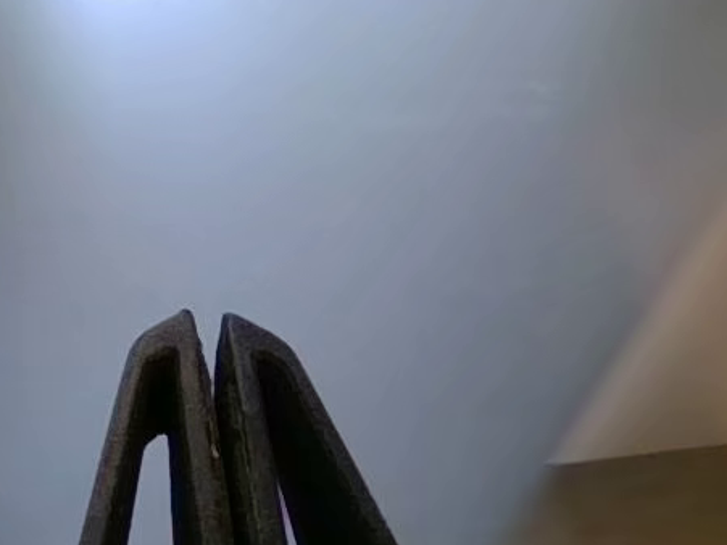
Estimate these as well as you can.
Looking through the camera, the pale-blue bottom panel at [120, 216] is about 54 cm away.
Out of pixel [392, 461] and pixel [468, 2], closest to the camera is pixel [468, 2].
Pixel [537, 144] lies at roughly 59 cm from the camera.
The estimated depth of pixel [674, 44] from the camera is 56 cm.
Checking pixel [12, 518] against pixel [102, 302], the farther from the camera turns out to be pixel [12, 518].
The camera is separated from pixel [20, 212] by 52 cm.
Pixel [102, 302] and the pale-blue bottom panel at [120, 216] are 7 cm apart.
